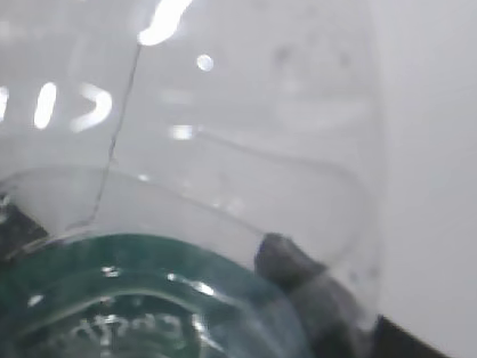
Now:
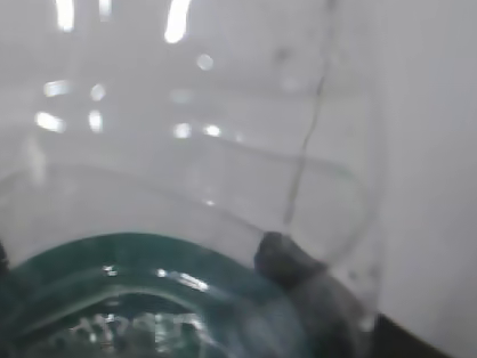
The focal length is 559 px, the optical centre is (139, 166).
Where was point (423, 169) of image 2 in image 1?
out of view
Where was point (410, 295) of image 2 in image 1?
out of view
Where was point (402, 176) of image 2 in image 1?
out of view
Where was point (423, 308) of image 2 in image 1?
out of view
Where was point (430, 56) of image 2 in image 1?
out of view
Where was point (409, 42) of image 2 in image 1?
out of view
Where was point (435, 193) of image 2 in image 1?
out of view
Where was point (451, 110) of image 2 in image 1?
out of view
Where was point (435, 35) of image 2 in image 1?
out of view
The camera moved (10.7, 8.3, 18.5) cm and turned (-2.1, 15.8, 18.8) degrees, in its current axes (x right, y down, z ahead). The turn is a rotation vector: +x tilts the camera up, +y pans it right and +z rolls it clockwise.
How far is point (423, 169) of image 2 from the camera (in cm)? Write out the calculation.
Match in image 1: out of view, so can't triangulate
Estimated depth ~ 26.4 cm
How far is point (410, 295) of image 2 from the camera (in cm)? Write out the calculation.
Match in image 1: out of view, so can't triangulate
Estimated depth ~ 31.0 cm
